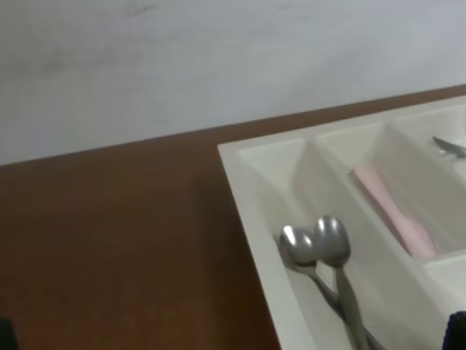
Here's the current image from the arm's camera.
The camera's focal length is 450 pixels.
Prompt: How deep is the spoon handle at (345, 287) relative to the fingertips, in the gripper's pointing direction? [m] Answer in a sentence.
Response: Projected onto the approach axis, the distance from the fingertips to the spoon handle at (345, 287) comes to 0.190 meters.

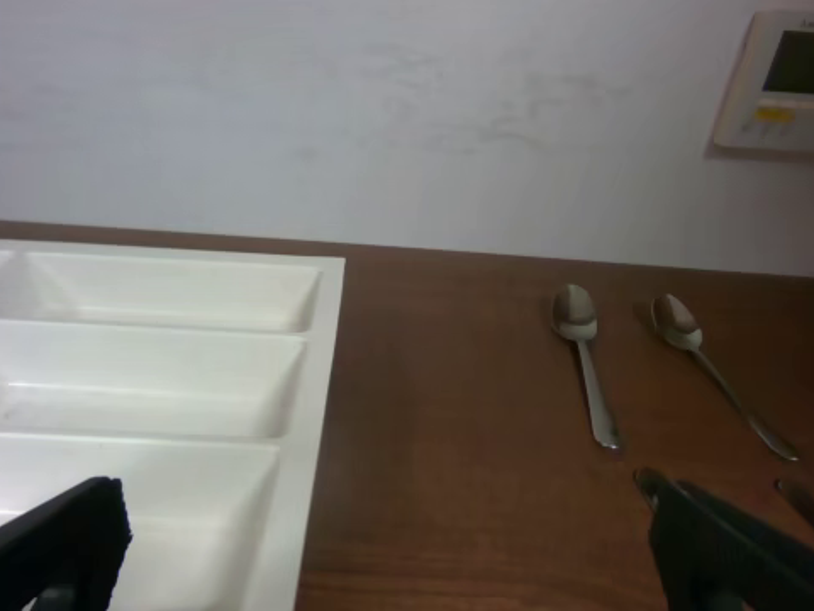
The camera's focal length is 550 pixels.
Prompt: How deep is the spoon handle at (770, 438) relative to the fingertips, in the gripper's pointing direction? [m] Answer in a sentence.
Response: Projected onto the approach axis, the distance from the fingertips to the spoon handle at (770, 438) comes to 0.235 meters.

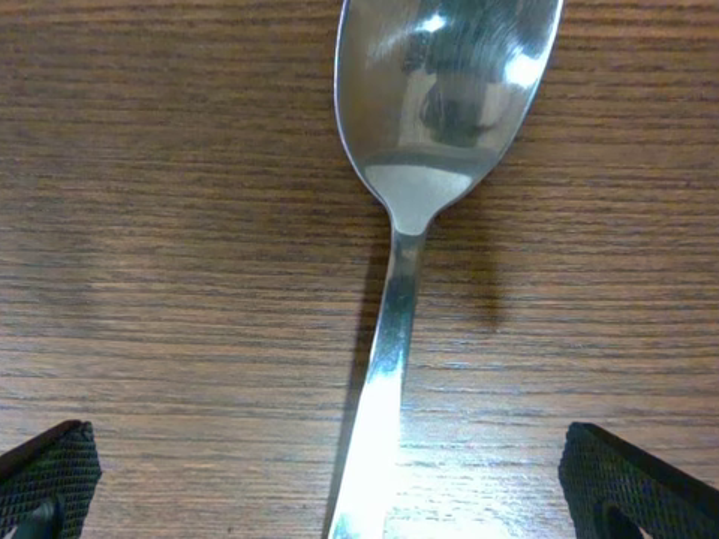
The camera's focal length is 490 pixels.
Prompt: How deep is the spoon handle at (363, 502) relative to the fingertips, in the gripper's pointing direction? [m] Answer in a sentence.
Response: Projected onto the approach axis, the distance from the fingertips to the spoon handle at (363, 502) comes to 0.018 meters.

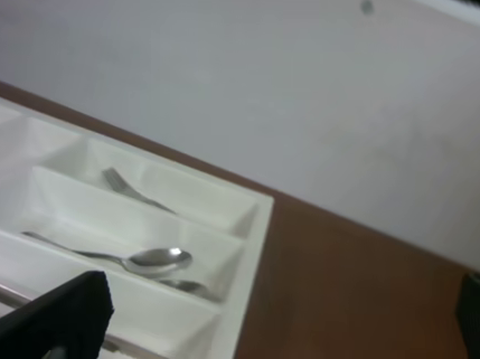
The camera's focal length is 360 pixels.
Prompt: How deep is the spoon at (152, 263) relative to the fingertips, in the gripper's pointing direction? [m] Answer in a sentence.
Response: Projected onto the approach axis, the distance from the fingertips to the spoon at (152, 263) comes to 0.206 meters.

